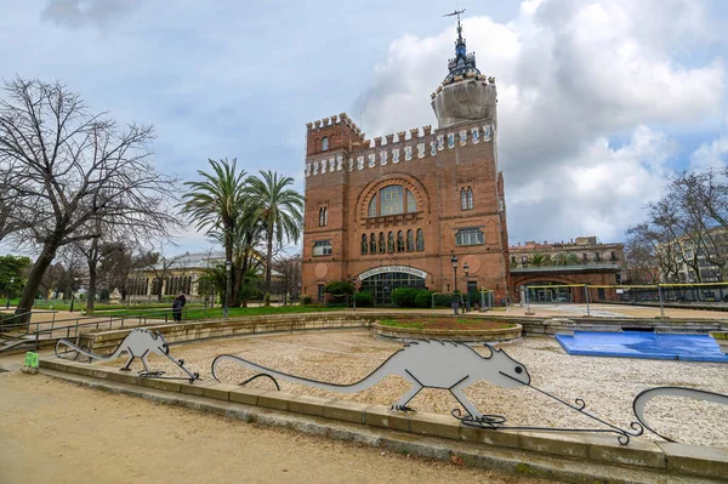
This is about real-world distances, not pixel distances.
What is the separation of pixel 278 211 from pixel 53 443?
27.4m

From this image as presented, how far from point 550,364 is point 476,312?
46.8 ft

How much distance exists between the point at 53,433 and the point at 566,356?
39.3ft

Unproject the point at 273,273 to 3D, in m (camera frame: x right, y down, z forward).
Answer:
(-17.06, 5.95, 63.22)

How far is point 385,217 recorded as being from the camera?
34.0m

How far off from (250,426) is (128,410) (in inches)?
86.2

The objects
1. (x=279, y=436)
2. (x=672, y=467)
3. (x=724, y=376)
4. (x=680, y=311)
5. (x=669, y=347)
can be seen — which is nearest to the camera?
(x=672, y=467)

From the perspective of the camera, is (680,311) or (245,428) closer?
(245,428)

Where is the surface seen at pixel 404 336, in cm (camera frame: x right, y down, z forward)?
(160, 372, 1316)

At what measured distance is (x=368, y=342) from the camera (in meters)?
13.2

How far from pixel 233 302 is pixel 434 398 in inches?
949

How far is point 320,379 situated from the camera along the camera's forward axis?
7.50 metres

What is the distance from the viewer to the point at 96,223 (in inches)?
517

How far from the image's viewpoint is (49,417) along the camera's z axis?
4863 millimetres

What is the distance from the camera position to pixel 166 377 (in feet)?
19.6

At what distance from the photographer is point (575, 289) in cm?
3675

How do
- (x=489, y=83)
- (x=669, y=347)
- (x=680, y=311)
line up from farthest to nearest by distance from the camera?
(x=489, y=83), (x=680, y=311), (x=669, y=347)

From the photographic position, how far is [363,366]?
28.7 feet

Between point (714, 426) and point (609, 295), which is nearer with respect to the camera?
point (714, 426)

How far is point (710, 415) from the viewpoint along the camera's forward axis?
541 cm

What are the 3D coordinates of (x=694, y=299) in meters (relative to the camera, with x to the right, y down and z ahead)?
(24.48, 4.22, 24.80)

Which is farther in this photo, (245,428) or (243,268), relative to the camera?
(243,268)

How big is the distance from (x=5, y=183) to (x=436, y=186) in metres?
28.6
